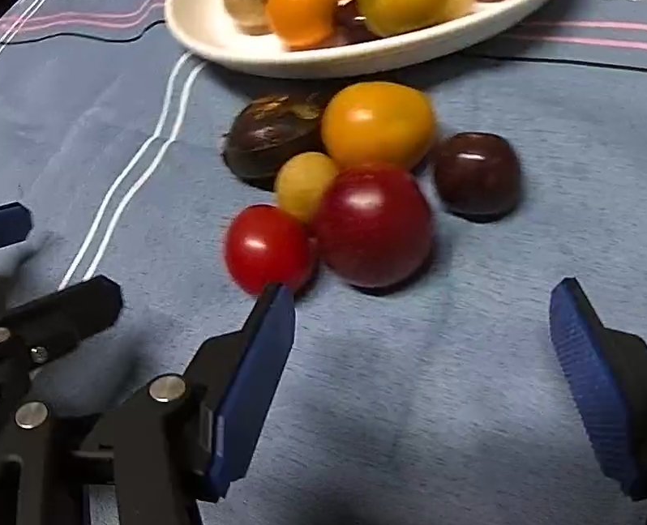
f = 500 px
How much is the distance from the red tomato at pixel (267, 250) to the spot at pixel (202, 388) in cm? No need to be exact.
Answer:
~7 cm
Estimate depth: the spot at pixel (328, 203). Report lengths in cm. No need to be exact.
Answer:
~15 cm
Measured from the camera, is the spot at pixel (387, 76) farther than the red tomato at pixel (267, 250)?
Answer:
yes
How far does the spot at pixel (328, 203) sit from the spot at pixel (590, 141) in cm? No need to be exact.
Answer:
~10 cm
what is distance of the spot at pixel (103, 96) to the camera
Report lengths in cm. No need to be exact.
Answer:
~28 cm
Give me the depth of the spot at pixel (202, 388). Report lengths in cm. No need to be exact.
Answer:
~9 cm
